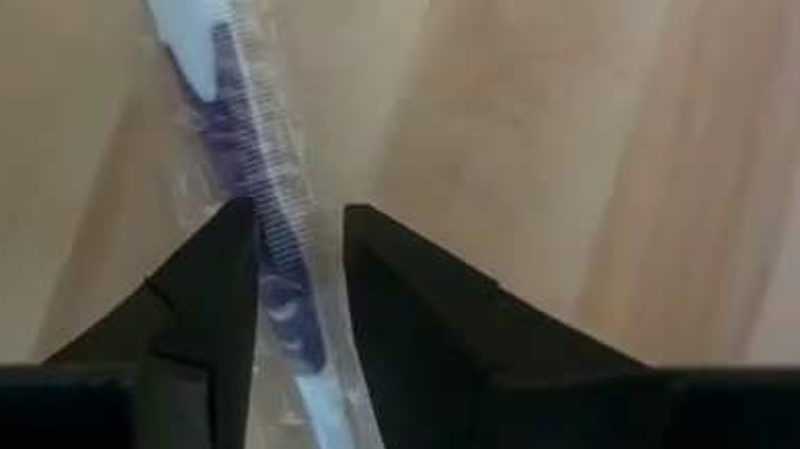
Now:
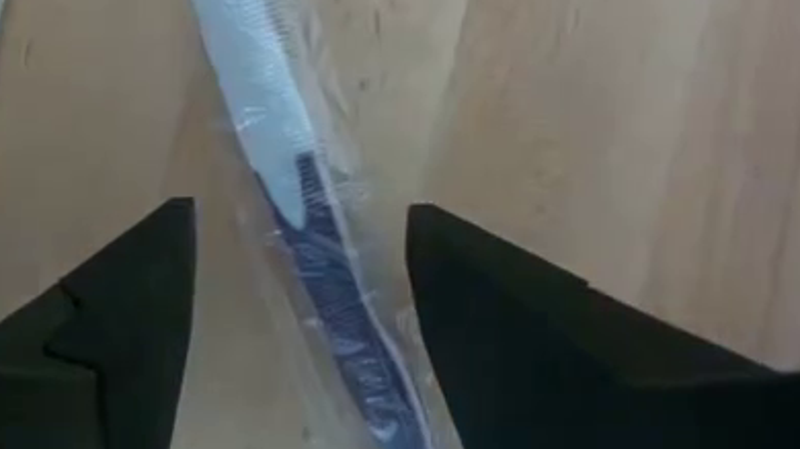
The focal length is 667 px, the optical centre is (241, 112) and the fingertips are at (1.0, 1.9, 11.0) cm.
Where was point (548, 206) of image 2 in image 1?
[522, 121]
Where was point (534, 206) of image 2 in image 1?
[508, 120]
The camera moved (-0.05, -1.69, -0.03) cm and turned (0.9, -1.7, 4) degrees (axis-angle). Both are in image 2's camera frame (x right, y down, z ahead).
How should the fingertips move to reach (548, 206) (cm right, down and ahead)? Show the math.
Match in image 1: (522, 121)
Lens distortion: small
Corrected for the turn = (522, 121) rotated by (-0.9, 1.7, -4) degrees = (546, 111)
Disparity in y = 111 - 206 = -95 px
Pixels from centre = 111 - 112 = -1 px
Depth = (focal length * move down - pixels from centre * move ahead) / disparity = (667 * (-1.69) - (-1) * (-0.03)) / (-95) = (-1127.23 - 0.03) / (-95) = -1127.26 / (-95) = 11.9 cm
Right of the camera = (x - centre x) * depth / focal length = (548 - 241) * 11.9 / 667 = 5.5 cm
Down from the camera = (y - centre y) * depth / focal length = (206 - 112) * 11.9 / 667 = 1.7 cm
From the fingertips = (right, down, depth) - fingertips = (5.5, 1.7, 11.9) - (1.0, 1.9, 11.0) = (4.5, -0.2, 0.9) cm
If I closed now, would that point be between the fingertips? maybe
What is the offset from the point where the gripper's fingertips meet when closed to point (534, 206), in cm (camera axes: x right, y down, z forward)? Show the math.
Match in image 1: (508, 120)
Lens distortion: small
Corrected for the turn = (508, 120) rotated by (-0.9, 1.7, -4) degrees = (532, 111)
Disparity in y = 111 - 206 = -95 px
Pixels from centre = 111 - 112 = -1 px
Depth = (focal length * move down - pixels from centre * move ahead) / disparity = (667 * (-1.69) - (-1) * (-0.03)) / (-95) = (-1127.23 - 0.03) / (-95) = -1127.26 / (-95) = 11.9 cm
Right of the camera = (x - centre x) * depth / focal length = (534 - 241) * 11.9 / 667 = 5.2 cm
Down from the camera = (y - centre y) * depth / focal length = (206 - 112) * 11.9 / 667 = 1.7 cm
From the fingertips = (right, down, depth) - fingertips = (5.2, 1.7, 11.9) - (1.0, 1.9, 11.0) = (4.2, -0.2, 0.9) cm
If I closed now, would that point be between the fingertips? maybe
